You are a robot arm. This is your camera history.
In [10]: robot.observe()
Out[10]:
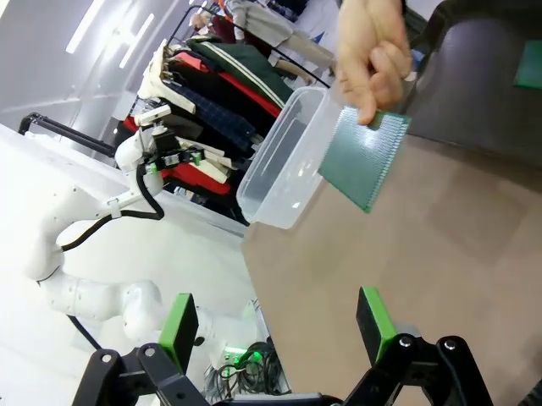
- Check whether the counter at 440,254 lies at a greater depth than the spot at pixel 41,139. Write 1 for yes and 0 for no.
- 0
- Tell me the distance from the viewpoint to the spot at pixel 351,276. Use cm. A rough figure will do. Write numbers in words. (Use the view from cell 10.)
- forty-six centimetres
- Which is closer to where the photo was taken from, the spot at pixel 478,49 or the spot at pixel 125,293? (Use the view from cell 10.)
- the spot at pixel 478,49
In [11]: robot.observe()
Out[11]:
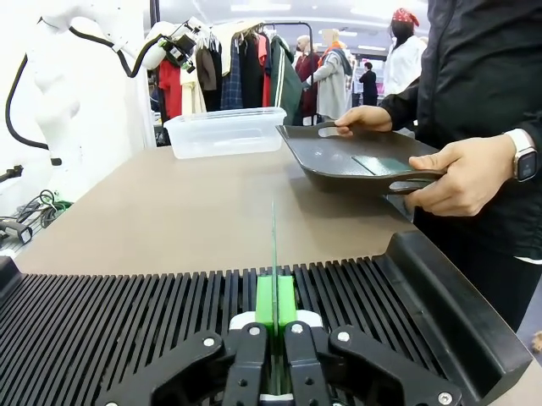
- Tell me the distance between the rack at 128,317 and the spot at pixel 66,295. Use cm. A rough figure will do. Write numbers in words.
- eight centimetres
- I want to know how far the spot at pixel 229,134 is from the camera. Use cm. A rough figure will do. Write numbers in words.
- seventy-six centimetres
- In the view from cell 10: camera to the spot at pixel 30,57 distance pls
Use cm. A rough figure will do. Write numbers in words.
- one hundred sixty-two centimetres
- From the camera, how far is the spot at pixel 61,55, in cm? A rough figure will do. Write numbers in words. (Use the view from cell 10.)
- two hundred sixteen centimetres
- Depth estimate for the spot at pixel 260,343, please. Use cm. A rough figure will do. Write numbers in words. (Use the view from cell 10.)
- eighty centimetres
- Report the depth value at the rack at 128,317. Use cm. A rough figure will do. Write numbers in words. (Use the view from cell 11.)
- twenty-two centimetres
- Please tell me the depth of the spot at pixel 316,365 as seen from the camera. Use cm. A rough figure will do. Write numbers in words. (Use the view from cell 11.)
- nine centimetres
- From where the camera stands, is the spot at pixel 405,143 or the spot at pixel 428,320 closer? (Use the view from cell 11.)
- the spot at pixel 428,320
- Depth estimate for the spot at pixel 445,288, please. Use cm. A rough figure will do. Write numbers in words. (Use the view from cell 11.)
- twenty centimetres
